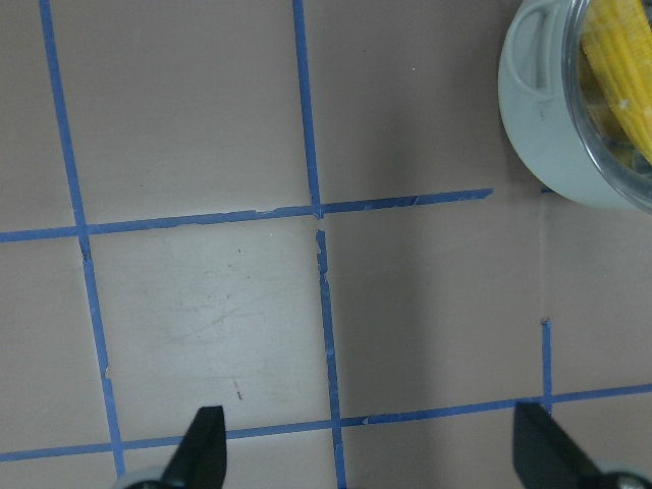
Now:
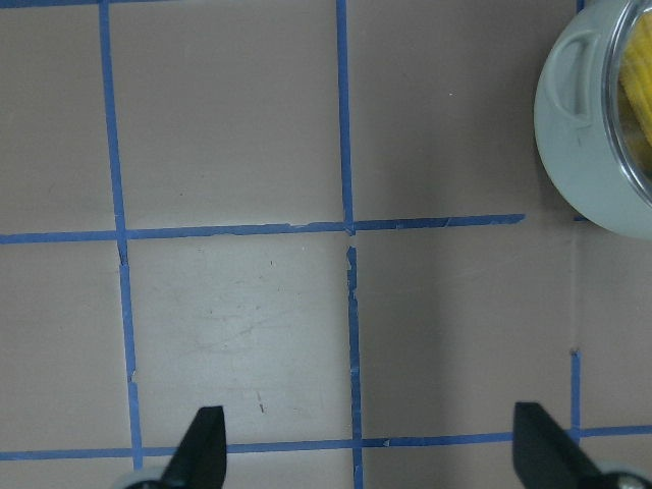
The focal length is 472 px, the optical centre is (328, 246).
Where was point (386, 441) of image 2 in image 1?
[365, 419]
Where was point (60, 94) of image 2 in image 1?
[4, 85]
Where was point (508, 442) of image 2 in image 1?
[484, 413]
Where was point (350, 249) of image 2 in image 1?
[319, 232]
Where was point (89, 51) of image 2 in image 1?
[31, 38]
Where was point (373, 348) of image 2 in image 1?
[347, 330]
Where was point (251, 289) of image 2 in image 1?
[220, 279]
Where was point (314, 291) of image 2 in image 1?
[285, 277]
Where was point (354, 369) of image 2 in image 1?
[329, 351]
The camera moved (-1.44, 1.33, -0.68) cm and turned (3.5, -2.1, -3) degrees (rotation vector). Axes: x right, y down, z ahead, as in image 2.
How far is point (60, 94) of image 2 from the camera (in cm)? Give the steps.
In image 1: (4, 85)
Lens distortion: small
With the camera's turn undone = (4, 85) rotated by (-3.5, 2.1, 3) degrees = (42, 104)
Parallax in x = 42 - 60 = -18 px
Pixels from centre = 42 - 328 = -286 px
Depth = (focal length × move right - pixels from centre × move ahead) / parallax = (472 × (-1.44) - (-286) × (-0.68)) / (-18) = (-679.68 - 194.48) / (-18) = -874.16 / (-18) = 48.6 cm
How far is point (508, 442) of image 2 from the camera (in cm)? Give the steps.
In image 1: (484, 413)
Lens distortion: small
With the camera's turn undone = (484, 413) rotated by (-3.5, 2.1, 3) degrees = (497, 457)
Parallax in y = 457 - 442 = 15 px
Pixels from centre = 457 - 246 = 211 px
Depth = (focal length × move down - pixels from centre × move ahead) / parallax = (472 × 1.33 - 211 × (-0.68)) / 15 = (627.76 - (-143.48)) / 15 = 771.24 / 15 = 51.4 cm
